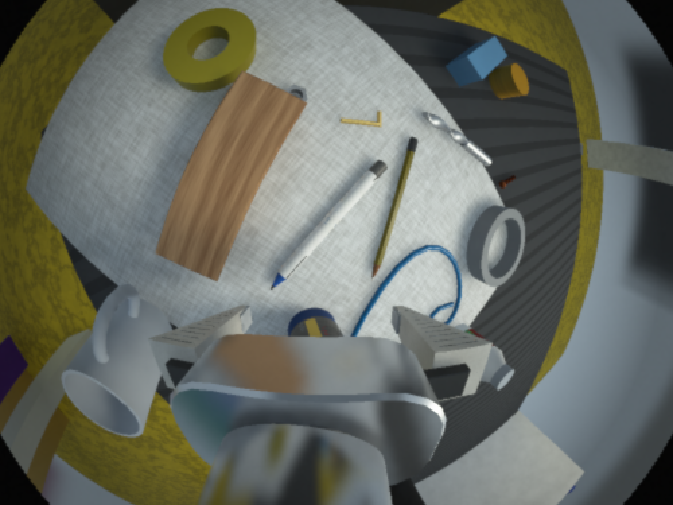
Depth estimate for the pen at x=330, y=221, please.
18cm

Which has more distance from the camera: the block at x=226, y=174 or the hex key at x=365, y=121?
the hex key

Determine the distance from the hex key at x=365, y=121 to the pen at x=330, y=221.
9cm

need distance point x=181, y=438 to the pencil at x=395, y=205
181cm

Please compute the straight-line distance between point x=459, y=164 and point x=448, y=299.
15cm

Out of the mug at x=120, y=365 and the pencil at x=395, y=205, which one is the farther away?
the pencil

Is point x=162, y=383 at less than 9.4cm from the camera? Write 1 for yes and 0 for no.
0

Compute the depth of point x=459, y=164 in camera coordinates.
21cm

